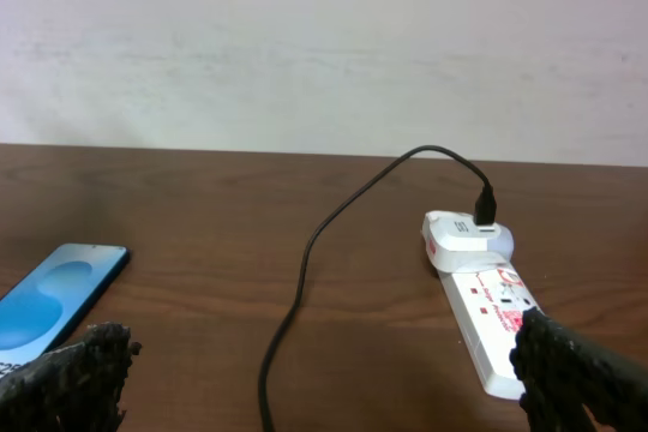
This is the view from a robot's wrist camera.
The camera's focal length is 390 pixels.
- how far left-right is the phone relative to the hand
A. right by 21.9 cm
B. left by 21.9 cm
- B
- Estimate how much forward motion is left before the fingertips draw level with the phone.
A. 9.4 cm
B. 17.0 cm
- B
